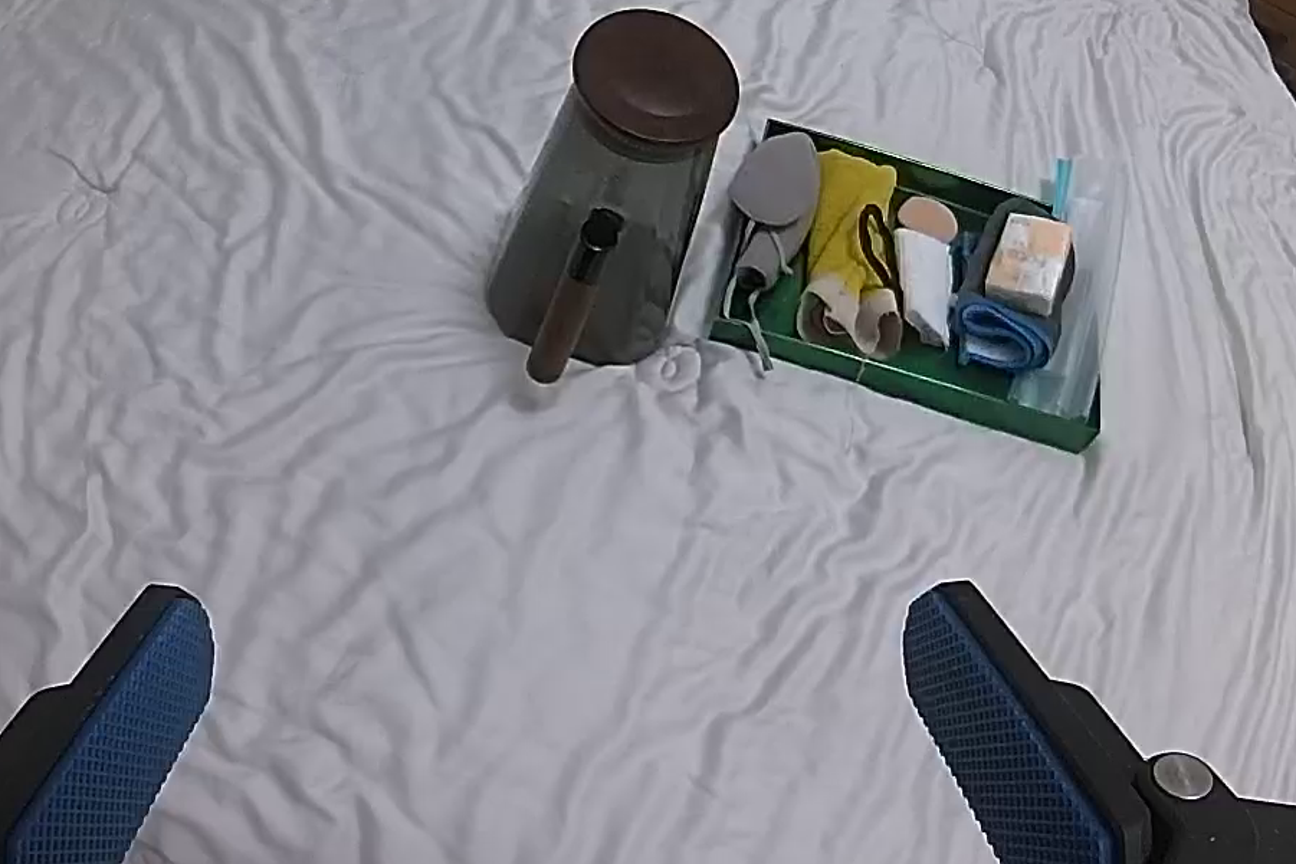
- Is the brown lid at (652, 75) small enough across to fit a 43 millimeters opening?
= No.
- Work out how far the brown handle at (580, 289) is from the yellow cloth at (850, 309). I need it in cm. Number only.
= 20.6
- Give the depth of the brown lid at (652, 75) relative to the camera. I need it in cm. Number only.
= 43.2
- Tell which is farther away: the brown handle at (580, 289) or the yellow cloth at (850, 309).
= yellow cloth
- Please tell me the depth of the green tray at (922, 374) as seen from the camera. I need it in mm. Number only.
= 565
